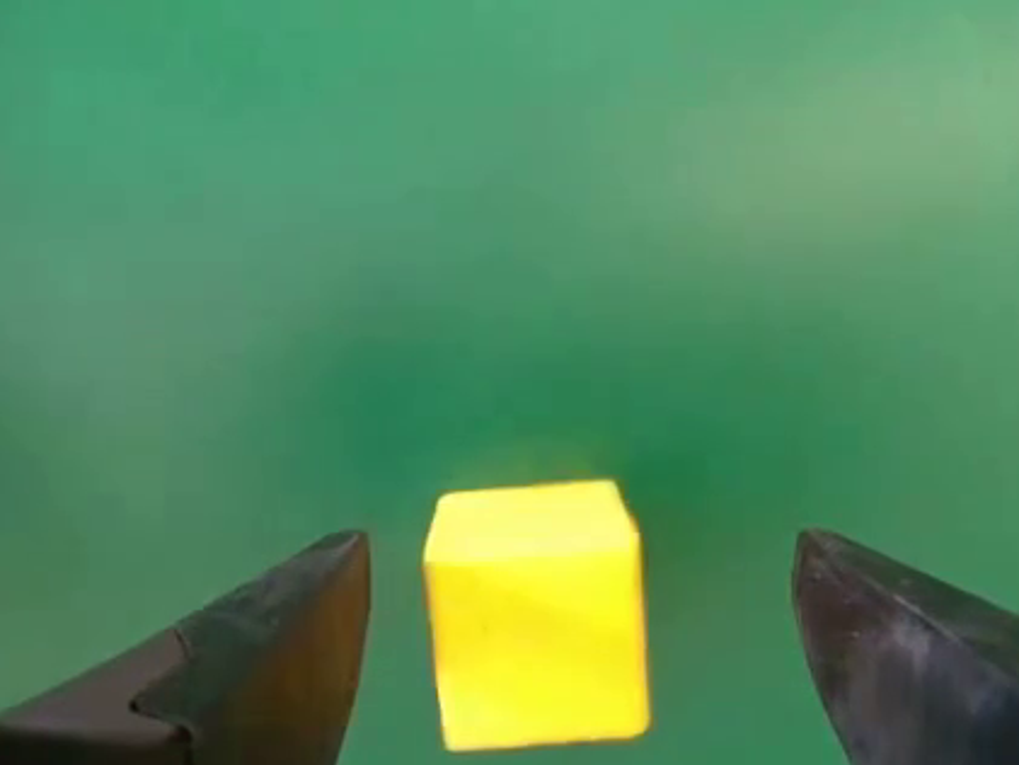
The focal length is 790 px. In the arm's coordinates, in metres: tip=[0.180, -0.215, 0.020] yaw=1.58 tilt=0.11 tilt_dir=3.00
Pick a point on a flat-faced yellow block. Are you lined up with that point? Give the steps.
Flat-faced yellow block: at (531, 562)
Going straight down, the gripper lands at: (590, 567)
Gap right in the image ~ -0.008 m
Gap up in the image ~ 0.001 m
Image right, in the arm's axes = (cos(yaw), sin(yaw)) = (cos(1.58), sin(1.58)) = (-0.009, 1.000)
Image up, in the arm's axes = (-sin(yaw), cos(yaw)) = (-1.000, -0.009)
Move = gap right * image right + gap up * image up = -0.008 * (-0.009, 1.000) + 0.001 * (-1.000, -0.009) = (-0.001, -0.008) m
Goal = tip + move = (0.180, -0.215) + (-0.001, -0.008) = (0.179, -0.223) m
Distance to move = sqrt((-0.001)**2 + (-0.008)**2) = 0.008 m
Lined up (within 0.02 m)? 0.008 < 0.02, so yes
